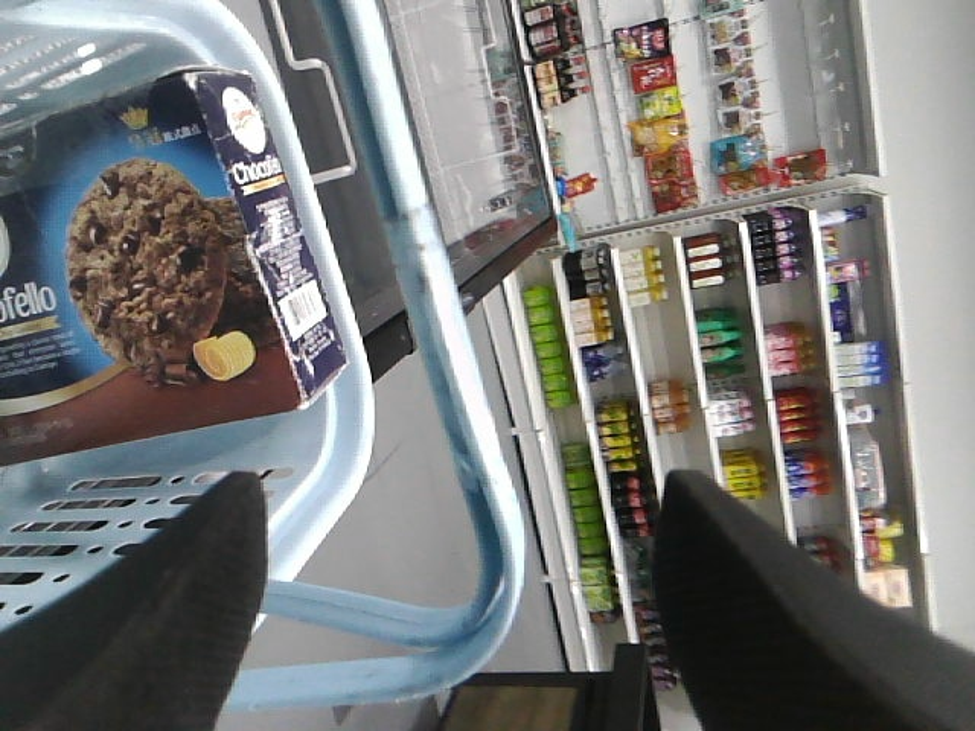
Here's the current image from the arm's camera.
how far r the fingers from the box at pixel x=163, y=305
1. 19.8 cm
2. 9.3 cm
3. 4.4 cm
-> 1
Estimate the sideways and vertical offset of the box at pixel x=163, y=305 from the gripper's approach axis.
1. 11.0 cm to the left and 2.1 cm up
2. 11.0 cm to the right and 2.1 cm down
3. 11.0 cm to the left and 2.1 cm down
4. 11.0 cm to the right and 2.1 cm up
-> 3
